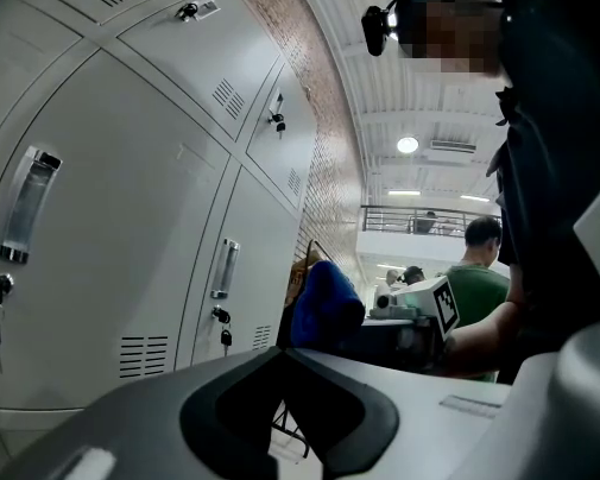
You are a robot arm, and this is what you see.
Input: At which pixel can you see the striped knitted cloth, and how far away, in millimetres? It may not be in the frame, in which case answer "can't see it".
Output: can't see it
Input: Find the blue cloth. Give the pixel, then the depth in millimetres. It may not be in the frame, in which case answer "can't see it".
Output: (x=324, y=305), 120 millimetres
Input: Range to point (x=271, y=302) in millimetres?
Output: 434 millimetres
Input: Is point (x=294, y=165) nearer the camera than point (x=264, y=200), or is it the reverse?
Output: point (x=264, y=200)
